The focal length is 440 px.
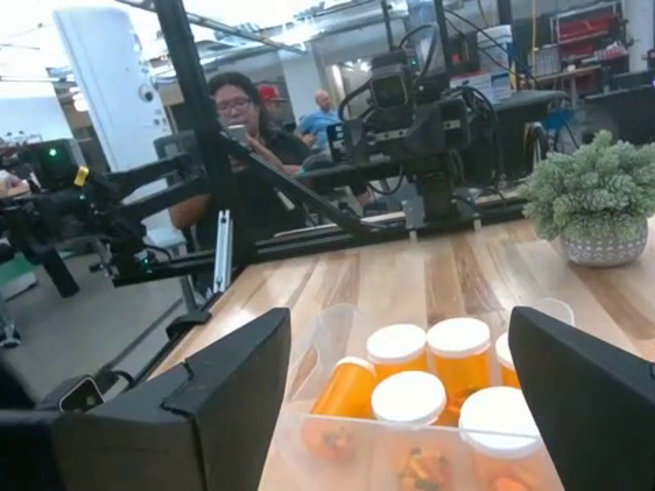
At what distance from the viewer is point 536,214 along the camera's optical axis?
0.50 m

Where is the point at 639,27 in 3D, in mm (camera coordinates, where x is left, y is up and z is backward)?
(-2668, 1865, -3572)

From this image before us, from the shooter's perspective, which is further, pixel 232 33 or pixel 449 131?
pixel 232 33

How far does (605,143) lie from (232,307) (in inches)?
20.68

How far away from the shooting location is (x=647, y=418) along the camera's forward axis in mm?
58

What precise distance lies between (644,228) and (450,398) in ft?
1.08

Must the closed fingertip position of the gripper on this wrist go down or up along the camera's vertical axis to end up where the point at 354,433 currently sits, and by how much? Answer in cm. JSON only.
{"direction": "down", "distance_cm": 9.1}

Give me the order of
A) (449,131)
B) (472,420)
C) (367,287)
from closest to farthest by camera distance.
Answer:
(472,420) < (449,131) < (367,287)

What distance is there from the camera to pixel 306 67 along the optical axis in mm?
4612

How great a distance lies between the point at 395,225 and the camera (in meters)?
0.77

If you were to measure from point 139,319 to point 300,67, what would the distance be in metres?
2.99

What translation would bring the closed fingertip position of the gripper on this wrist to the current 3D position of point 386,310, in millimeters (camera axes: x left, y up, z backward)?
(-54, -59, -419)

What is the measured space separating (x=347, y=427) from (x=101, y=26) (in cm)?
405.9

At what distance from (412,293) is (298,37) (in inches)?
178.93

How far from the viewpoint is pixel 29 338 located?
3095mm

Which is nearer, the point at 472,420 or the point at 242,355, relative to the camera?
the point at 242,355

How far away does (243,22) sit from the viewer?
445.8 cm

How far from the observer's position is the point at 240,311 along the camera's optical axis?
633 mm

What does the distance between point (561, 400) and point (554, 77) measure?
14.670ft

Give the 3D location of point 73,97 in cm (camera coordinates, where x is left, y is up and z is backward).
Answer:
(238.2, 139.2, -430.7)

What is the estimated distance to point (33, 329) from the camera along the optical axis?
10.656 ft

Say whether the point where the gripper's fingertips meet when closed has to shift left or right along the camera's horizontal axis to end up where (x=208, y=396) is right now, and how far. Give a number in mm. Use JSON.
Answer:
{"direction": "left", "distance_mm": 35}

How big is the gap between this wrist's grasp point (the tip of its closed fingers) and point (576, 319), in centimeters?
38.0

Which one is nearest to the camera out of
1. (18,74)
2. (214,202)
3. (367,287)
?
(367,287)

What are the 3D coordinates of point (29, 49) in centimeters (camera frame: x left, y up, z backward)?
(267.8, 176.7, -415.9)

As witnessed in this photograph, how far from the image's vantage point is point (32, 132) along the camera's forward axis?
4.28 metres

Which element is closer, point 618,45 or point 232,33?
point 618,45
